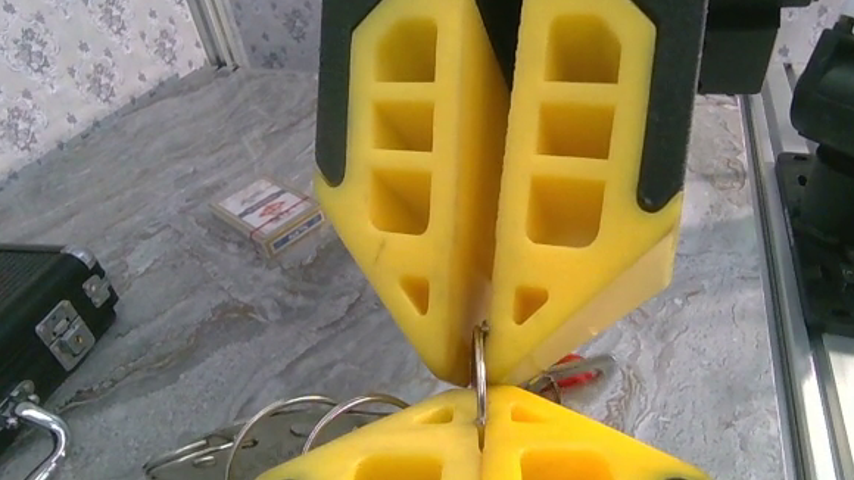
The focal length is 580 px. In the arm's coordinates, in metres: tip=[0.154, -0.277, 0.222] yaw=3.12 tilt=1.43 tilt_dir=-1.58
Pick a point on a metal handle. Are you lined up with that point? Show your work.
Metal handle: pixel (28, 413)
Where the gripper would land if lowered straight down: (477, 421)
Error right in the picture ≈ -0.270 m
Error up in the picture ≈ 0.141 m
Picture right, in the arm's axes = (cos(yaw), sin(yaw)) = (cos(3.12), sin(3.12)) = (-1.000, 0.022)
Picture up, in the arm's axes = (-sin(yaw), cos(yaw)) = (-0.022, -1.000)
Move = error right × picture right + error up × picture up = -0.270 × (-1.000, 0.022) + 0.141 × (-0.022, -1.000) = (0.267, -0.147) m
New position = tip + move = (0.154, -0.277) + (0.267, -0.147) = (0.421, -0.424) m
Length of the move = √(0.267² + (-0.147)²) = 0.305 m
Lined up (within 0.02 m)? 0.305 ≥ 0.02, so no
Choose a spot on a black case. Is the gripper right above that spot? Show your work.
Black case: pixel (55, 298)
Where the gripper would land if lowered straight down: (477, 421)
Error right in the picture ≈ -0.276 m
Error up in the picture ≈ 0.201 m
Picture right, in the arm's axes = (cos(yaw), sin(yaw)) = (cos(3.12), sin(3.12)) = (-1.000, 0.022)
Picture up, in the arm's axes = (-sin(yaw), cos(yaw)) = (-0.022, -1.000)
Move = error right × picture right + error up × picture up = -0.276 × (-1.000, 0.022) + 0.201 × (-0.022, -1.000) = (0.272, -0.207) m
New position = tip + move = (0.154, -0.277) + (0.272, -0.207) = (0.426, -0.484) m
Length of the move = √(0.272² + (-0.207)²) = 0.342 m
Lined up (within 0.02 m)? 0.342 ≥ 0.02, so no
